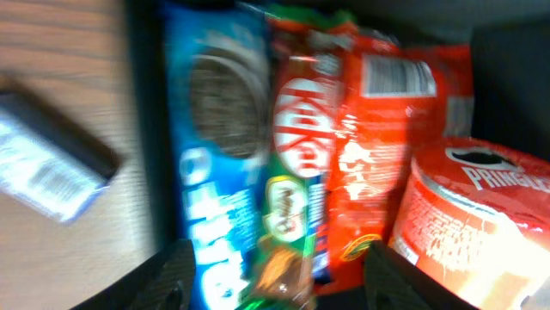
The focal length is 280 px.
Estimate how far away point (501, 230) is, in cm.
10.4
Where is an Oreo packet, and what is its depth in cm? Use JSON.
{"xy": [216, 59], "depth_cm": 11.4}
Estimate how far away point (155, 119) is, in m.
0.174
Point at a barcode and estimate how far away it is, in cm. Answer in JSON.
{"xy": [400, 77], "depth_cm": 13.9}
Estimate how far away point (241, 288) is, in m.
0.136
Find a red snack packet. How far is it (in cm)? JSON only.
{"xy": [407, 108], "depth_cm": 14.3}
